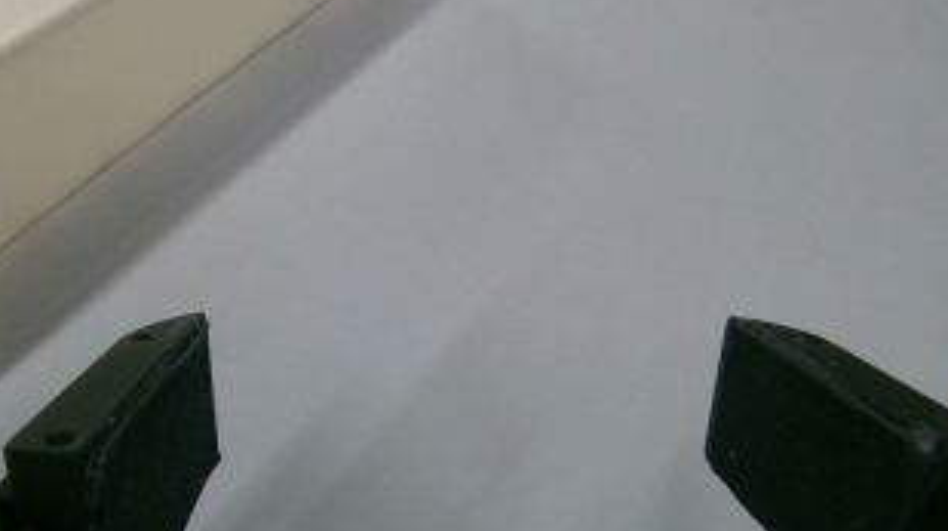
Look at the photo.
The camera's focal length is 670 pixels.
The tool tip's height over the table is 4 cm.
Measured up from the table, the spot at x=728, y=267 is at 0 cm.
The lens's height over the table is 14 cm.
